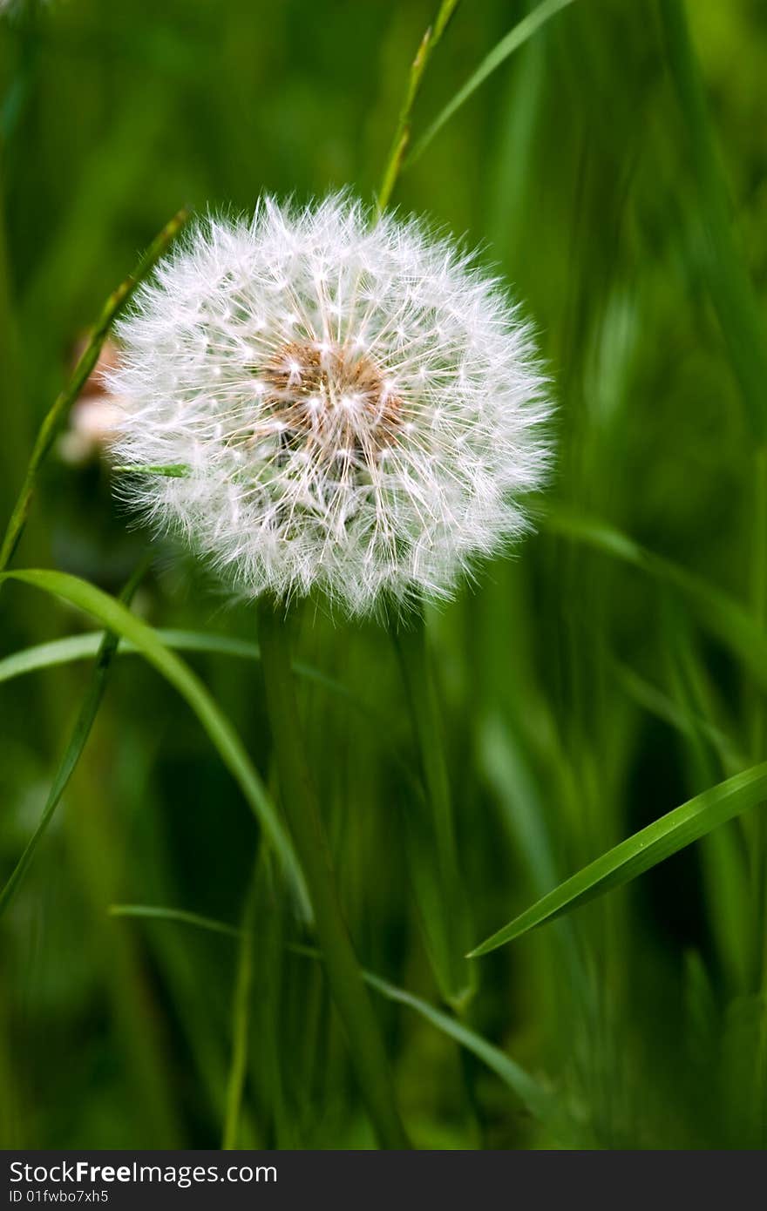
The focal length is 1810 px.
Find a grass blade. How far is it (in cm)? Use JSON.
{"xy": [397, 996], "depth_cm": 19.6}
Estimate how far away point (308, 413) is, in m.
0.181
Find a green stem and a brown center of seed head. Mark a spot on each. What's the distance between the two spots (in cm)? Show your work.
Green stem: pixel (322, 882), depth ~ 17.5 cm
Brown center of seed head: pixel (332, 400), depth ~ 18.3 cm
Difference in the image plane ~ 4.8 cm
Depth difference = 18.3 - 17.5 = 0.8 cm
Distance = sqrt(difference in the image plane**2 + depth difference**2) = sqrt(4.8**2 + 0.8**2) = 4.9 cm
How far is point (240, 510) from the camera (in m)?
0.178
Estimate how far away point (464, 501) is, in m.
0.188
